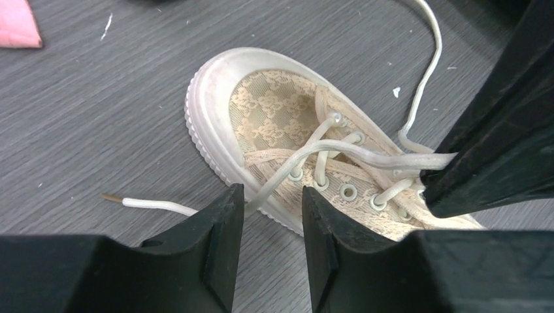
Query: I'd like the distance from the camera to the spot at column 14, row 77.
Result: 7.8 in
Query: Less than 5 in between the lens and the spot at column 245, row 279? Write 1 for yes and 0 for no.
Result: 0
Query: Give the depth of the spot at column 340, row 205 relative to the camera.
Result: 5.9 in
